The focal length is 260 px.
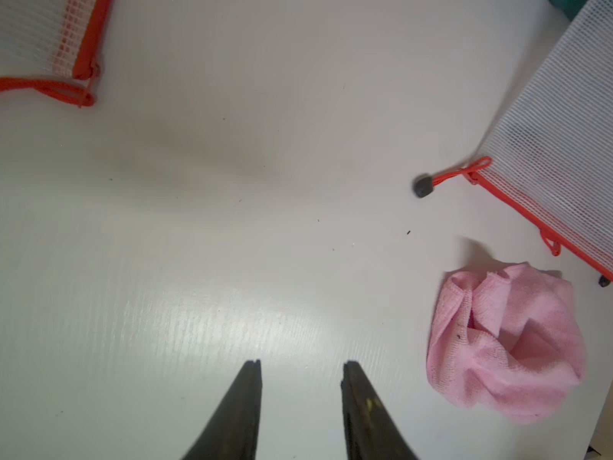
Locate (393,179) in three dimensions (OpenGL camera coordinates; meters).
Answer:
(0.072, 0.039, -0.214)

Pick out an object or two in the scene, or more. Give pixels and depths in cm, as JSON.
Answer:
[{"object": "pink cloth", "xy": [505, 346], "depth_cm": 28.7}]

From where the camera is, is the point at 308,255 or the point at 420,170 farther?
the point at 420,170

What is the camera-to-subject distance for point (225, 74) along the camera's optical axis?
0.153 m

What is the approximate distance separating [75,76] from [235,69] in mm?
80

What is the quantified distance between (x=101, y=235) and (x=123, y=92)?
0.075 meters

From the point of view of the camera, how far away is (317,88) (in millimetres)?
176

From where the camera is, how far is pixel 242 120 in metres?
0.161

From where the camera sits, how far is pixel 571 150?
0.983 feet

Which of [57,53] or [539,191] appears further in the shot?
[539,191]

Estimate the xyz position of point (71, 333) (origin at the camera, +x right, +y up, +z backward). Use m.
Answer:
(-0.137, -0.056, -0.147)

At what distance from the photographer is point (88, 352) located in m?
0.152

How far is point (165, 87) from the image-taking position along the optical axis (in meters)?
0.143

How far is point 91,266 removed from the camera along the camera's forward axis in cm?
14.5

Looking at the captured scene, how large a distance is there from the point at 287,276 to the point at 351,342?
0.088 m

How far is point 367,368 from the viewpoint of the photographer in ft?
0.792

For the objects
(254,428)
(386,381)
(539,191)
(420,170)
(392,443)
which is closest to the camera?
(392,443)

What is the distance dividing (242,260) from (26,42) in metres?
0.149
